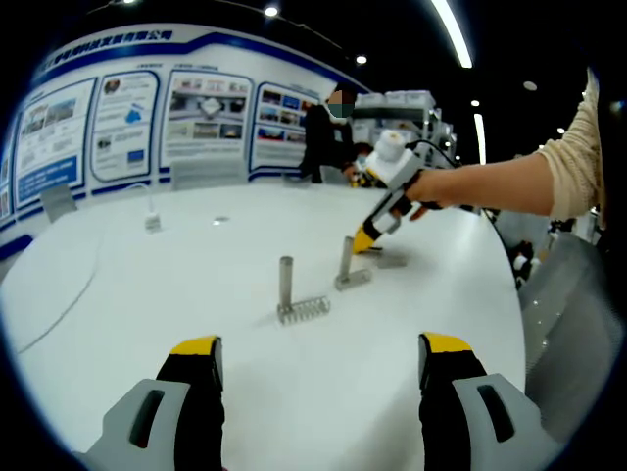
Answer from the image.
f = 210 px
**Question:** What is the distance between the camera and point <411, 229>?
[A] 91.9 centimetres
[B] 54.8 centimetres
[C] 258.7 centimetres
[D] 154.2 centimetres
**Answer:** B

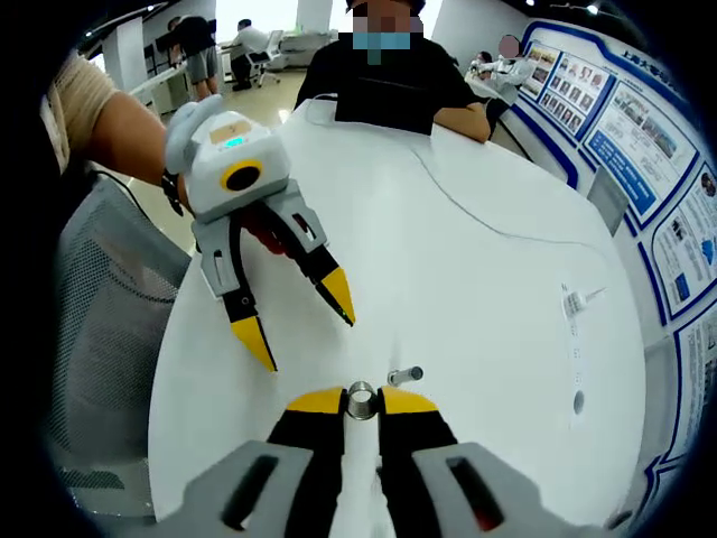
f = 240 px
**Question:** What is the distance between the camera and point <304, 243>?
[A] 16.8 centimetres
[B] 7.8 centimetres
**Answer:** A

